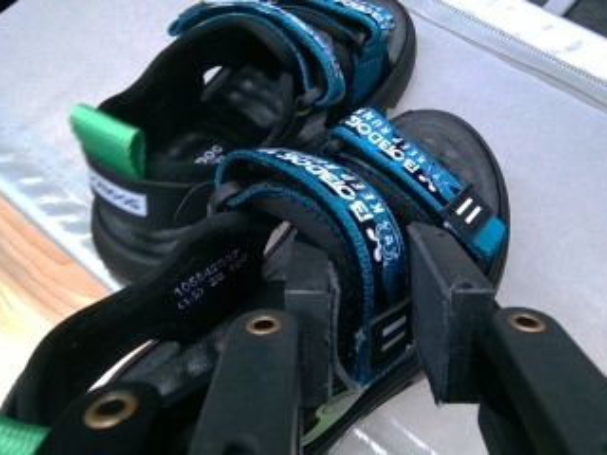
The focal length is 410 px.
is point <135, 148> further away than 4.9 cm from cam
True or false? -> True
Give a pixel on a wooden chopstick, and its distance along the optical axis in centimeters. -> No wooden chopstick visible
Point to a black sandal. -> <313, 285>
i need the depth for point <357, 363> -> 9.1 cm
